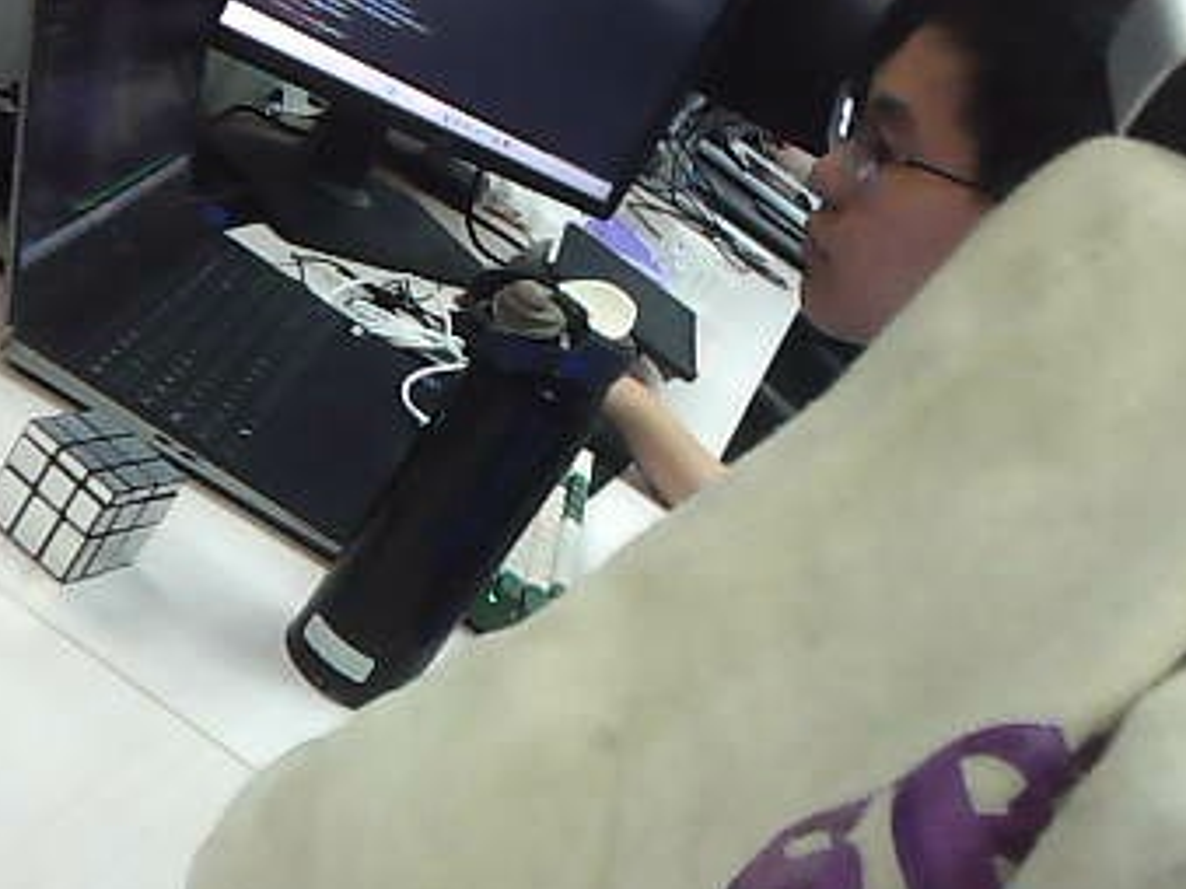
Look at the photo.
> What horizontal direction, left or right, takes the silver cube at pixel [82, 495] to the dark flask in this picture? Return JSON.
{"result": "right"}
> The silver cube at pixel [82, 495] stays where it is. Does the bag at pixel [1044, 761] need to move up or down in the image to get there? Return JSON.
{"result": "up"}
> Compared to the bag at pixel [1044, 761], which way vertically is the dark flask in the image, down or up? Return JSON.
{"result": "up"}
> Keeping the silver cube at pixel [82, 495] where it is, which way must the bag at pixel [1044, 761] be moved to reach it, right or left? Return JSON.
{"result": "left"}
